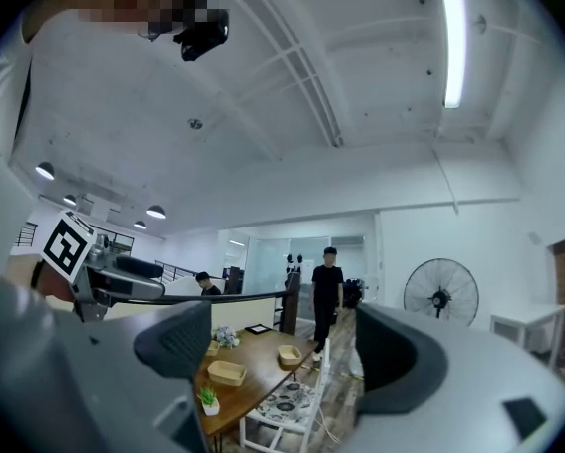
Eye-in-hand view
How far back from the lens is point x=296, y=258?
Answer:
4.30 metres
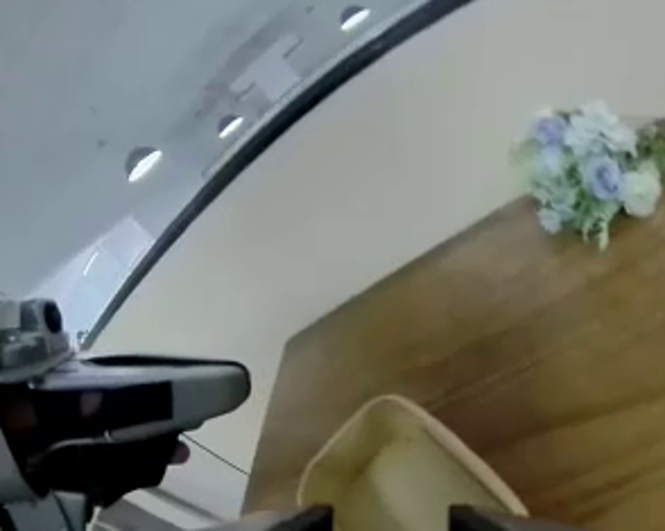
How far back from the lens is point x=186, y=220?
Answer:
0.56 metres
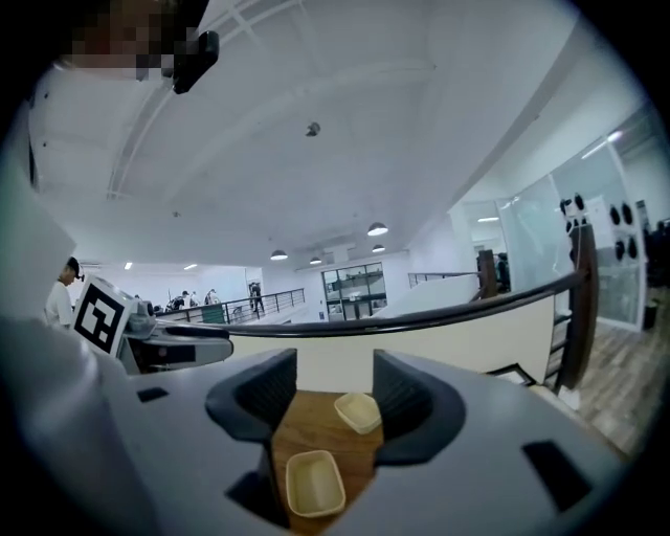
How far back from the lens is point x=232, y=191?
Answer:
2.78 metres
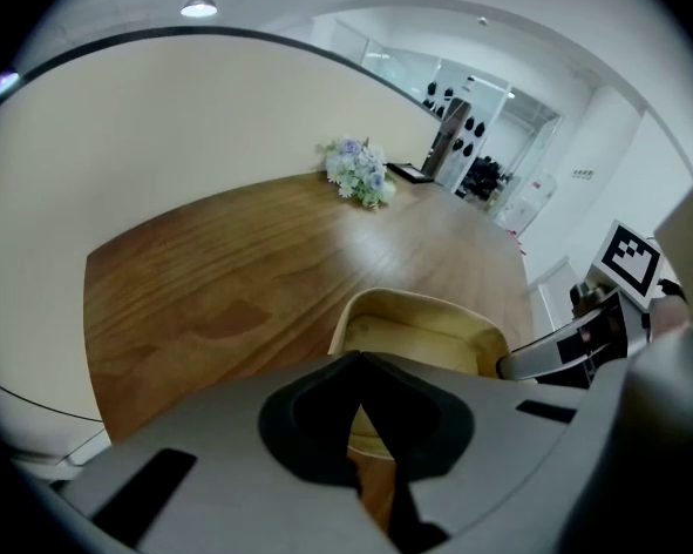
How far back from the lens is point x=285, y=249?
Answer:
0.22 metres
